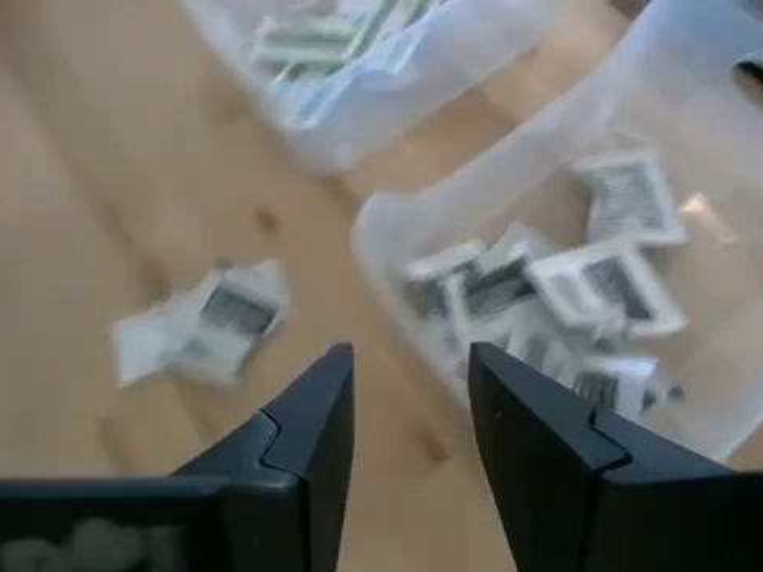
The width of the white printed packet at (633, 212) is 4.5 centimeters.
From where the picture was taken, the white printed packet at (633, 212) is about 26.2 centimeters away.
